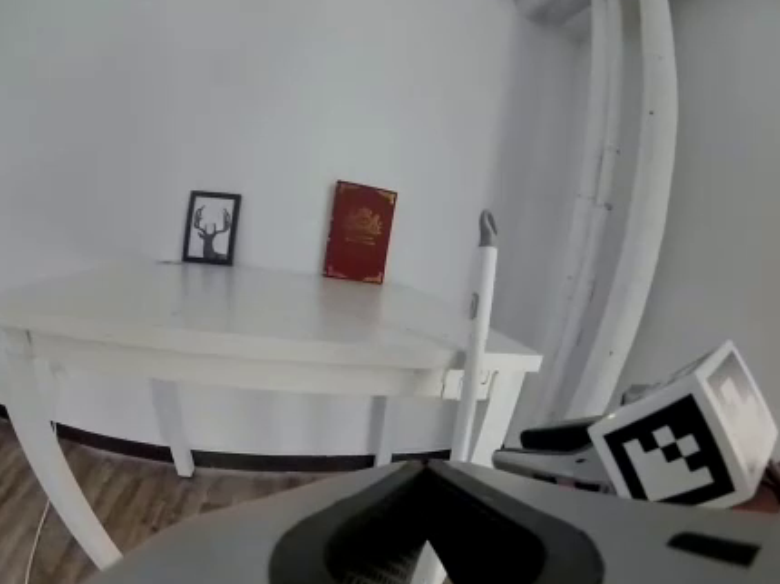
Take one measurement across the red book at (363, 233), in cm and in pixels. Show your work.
Actual size ≈ 16.6 cm
Edges: (329, 228), (388, 237)
Apparent size = √((388 - 329)² + (237 - 228)²) = 60 px
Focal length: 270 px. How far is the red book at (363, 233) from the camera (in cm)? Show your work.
Depth = focal length · actual size / apparent size = 270 · 16.6 / 60 = 74.7 cm
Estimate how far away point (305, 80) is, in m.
0.591
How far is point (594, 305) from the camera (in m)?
0.621
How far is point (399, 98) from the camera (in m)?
0.685
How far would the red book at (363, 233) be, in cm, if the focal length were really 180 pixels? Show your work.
Depth = focal length · actual size / apparent size = 180 · 16.6 / 60 = 49.8 cm
